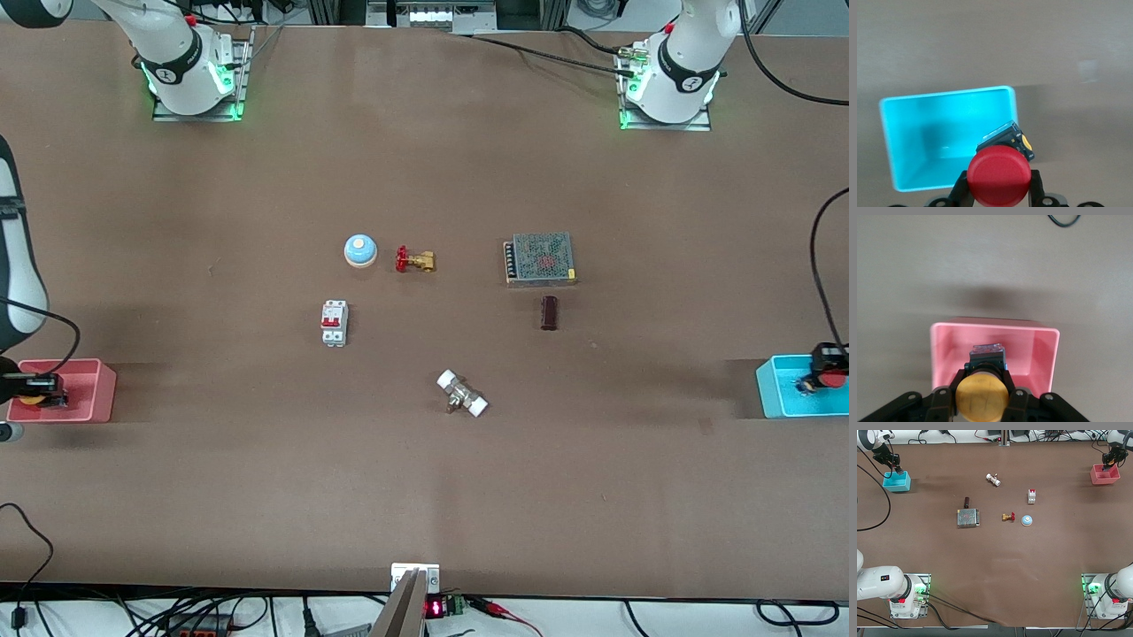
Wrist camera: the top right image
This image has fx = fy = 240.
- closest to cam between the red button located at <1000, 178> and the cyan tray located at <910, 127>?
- The red button, by the look of it.
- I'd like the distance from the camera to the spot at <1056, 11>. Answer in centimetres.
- The camera is 29.8 centimetres from the spot at <1056, 11>.
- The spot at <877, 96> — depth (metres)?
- 0.335 metres from the camera.
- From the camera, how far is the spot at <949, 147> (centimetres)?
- 33.8 centimetres.
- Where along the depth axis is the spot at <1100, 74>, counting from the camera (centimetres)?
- Approximately 30.5 centimetres.
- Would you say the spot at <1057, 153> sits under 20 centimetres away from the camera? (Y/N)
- N
